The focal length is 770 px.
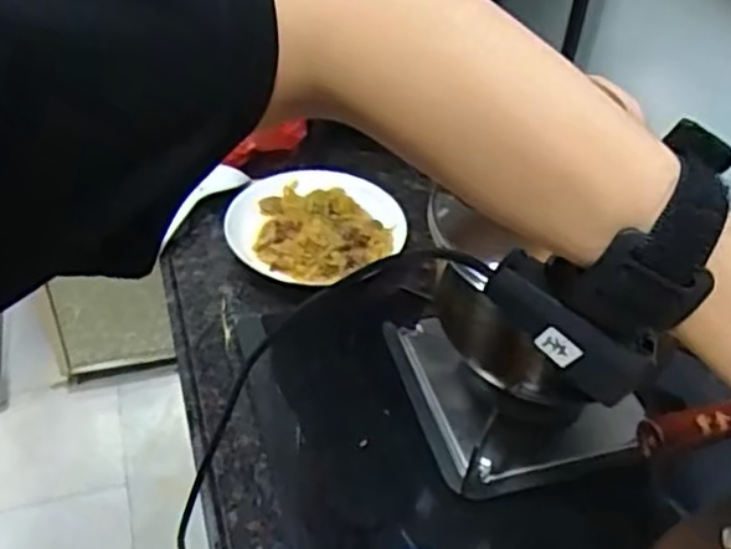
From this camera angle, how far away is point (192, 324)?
77.2 centimetres

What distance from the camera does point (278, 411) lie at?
70.1 centimetres

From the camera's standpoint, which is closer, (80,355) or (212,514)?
(212,514)

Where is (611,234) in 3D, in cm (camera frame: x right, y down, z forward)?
(7.9, -1.3, 25.1)

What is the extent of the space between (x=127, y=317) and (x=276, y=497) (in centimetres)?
91.8

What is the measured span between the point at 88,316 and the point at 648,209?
1.366 meters

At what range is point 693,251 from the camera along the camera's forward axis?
0.818 ft

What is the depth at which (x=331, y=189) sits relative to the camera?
89.2 cm

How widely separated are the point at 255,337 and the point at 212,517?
0.195 metres

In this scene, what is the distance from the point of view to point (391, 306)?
2.582ft

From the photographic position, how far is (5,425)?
153.8 centimetres

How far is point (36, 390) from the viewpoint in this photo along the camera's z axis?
157.4 cm

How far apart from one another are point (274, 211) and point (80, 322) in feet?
2.502

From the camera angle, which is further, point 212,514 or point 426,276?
point 426,276

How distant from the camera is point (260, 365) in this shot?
2.420ft

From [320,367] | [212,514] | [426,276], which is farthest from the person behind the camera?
[426,276]

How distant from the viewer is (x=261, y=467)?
66.2 centimetres

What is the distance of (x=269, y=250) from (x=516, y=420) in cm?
31.8

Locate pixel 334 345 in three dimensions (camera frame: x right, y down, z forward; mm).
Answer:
(-30, 70, 756)

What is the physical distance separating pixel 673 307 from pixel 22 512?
1459 millimetres

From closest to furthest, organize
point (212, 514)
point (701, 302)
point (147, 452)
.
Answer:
point (701, 302)
point (212, 514)
point (147, 452)

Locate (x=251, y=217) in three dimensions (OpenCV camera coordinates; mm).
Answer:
(-127, -63, 859)

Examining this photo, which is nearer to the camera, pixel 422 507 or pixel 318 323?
pixel 422 507
